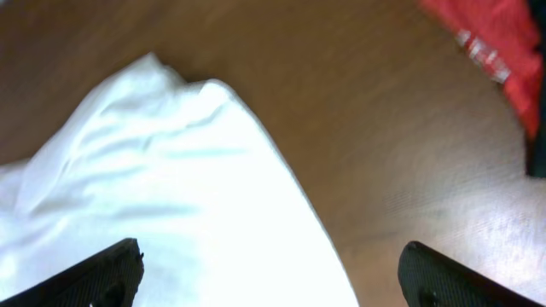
side-to-side offset of the white fabric near (159, 170) from fingertips
Use millimetres. Digits only. Count right as positive.
-124

Distance of the white fabric near (159, 170) from the lens (millimetres)? Digits only.
306

How far does the red garment near (491, 24) sit from the gripper fingertips (millimetres)? Digits only.
259

